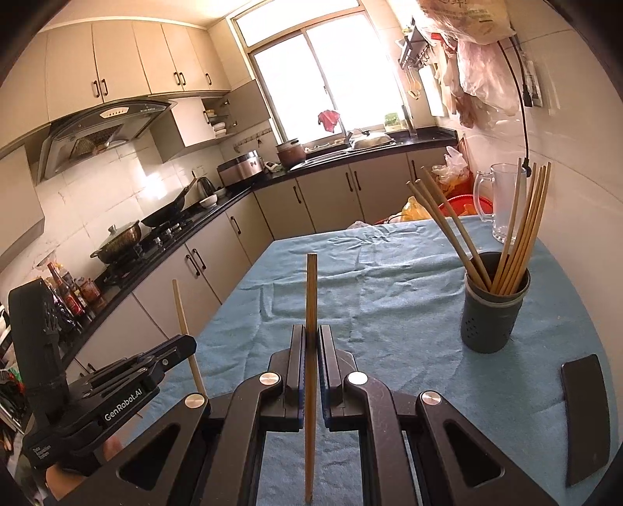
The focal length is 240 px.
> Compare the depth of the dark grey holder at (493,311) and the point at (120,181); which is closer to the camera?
dark grey holder at (493,311)
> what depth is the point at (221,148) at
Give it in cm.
207.1
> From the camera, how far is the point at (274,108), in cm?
180.7
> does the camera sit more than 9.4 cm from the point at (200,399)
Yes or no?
no
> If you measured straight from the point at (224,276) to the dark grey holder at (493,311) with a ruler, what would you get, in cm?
134.9
